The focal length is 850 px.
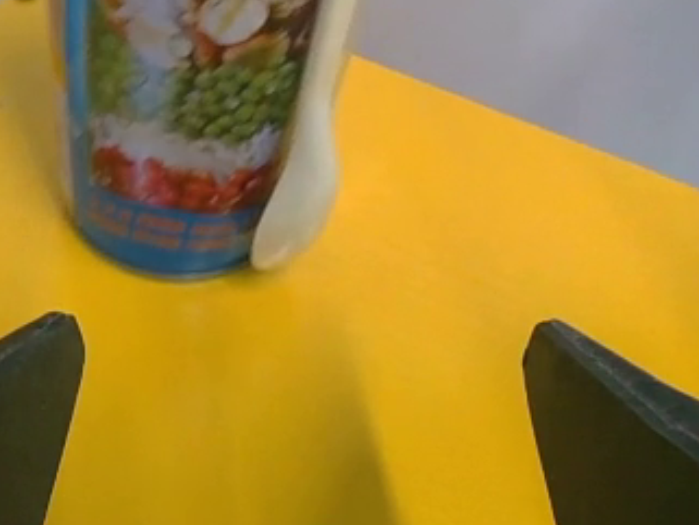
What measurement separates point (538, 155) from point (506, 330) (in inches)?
3.08

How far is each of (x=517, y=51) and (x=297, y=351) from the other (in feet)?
1.43

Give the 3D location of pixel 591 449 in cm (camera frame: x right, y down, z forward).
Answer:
(3.2, 2.5, 11.6)

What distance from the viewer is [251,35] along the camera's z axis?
0.555 feet

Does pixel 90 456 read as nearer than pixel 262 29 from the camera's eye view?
No

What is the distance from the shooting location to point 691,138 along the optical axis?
73.5 centimetres

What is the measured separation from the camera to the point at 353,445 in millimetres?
211

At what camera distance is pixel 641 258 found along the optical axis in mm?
273

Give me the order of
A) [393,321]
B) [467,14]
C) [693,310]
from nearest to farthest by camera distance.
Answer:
[393,321]
[693,310]
[467,14]

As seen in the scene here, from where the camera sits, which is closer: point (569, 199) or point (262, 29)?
point (262, 29)

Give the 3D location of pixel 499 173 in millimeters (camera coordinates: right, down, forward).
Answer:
(50, -30, 284)

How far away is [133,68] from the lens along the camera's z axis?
0.582 ft

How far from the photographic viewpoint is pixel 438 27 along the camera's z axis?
0.57 m

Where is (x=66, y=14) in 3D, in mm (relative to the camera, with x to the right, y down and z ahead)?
(-61, -53, 177)

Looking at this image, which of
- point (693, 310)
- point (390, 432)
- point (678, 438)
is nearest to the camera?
point (678, 438)

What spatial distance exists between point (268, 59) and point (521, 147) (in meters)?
0.14

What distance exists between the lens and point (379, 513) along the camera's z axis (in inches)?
7.96

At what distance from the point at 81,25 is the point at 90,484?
102 millimetres

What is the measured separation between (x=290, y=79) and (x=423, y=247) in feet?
0.29

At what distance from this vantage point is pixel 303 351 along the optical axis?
22.5cm

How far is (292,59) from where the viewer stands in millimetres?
179

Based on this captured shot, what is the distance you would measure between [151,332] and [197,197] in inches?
1.51

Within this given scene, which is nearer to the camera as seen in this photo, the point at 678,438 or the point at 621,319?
the point at 678,438
